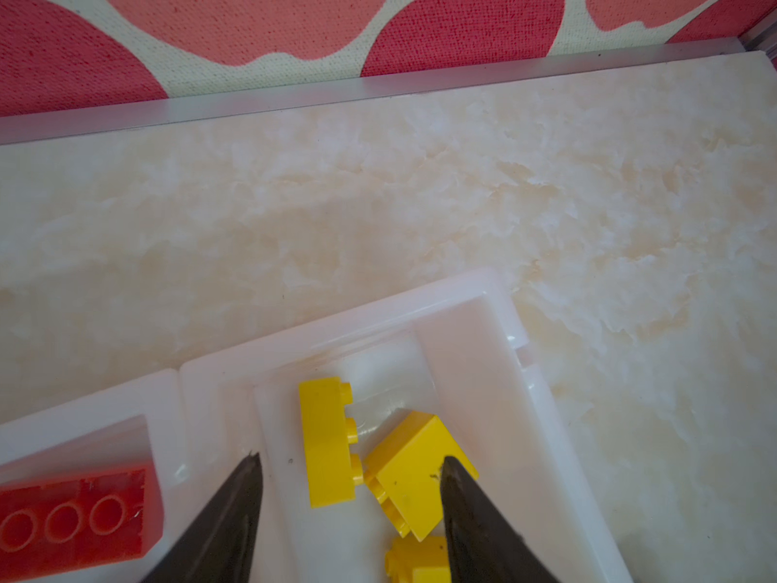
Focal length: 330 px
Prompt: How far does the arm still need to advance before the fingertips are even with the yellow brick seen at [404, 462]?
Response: Estimated 0.036 m.

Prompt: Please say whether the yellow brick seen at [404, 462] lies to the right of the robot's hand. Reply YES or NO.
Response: YES

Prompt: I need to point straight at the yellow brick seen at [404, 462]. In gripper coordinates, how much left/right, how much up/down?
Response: Move the gripper 0.025 m to the right and 0.045 m down.

